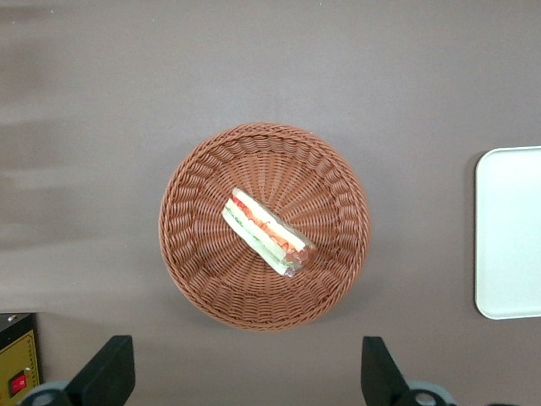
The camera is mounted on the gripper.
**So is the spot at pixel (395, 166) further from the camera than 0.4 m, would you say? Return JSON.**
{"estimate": true}

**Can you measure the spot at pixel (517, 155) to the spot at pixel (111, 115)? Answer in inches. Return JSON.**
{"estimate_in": 24.1}

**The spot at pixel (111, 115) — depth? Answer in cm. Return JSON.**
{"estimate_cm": 58.4}

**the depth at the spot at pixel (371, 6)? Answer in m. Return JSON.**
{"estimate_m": 0.566}

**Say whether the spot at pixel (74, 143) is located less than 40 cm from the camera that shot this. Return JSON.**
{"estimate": false}

